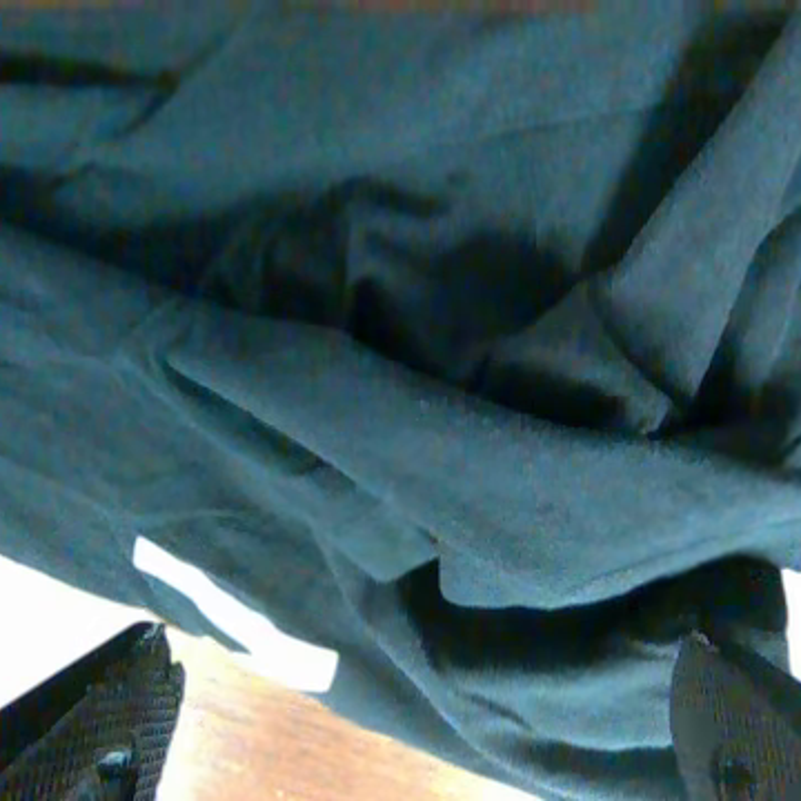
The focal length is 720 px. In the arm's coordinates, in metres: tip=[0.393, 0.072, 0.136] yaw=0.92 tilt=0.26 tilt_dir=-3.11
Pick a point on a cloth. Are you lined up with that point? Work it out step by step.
Cloth: at (452, 446)
Spot straight below the gripper: (479, 471)
Gap right in the picture ≈ -0.007 m
Gap up in the picture ≈ 0.006 m
Picture right, in the arm's axes = (cos(yaw), sin(yaw)) = (cos(0.92), sin(0.92)) = (0.606, 0.796)
Picture up, in the arm's axes = (-sin(yaw), cos(yaw)) = (-0.796, 0.606)
Move = gap right * picture right + gap up * picture up = -0.007 * (0.606, 0.796) + 0.006 * (-0.796, 0.606) = (-0.009, -0.002) m
Goal = tip + move = (0.393, 0.072) + (-0.009, -0.002) = (0.384, 0.070) m
Distance to move = sqrt((-0.009)^2 + (-0.002)^2) = 0.009 m
Lined up (within 0.02 m)? 0.009 < 0.02, so yes
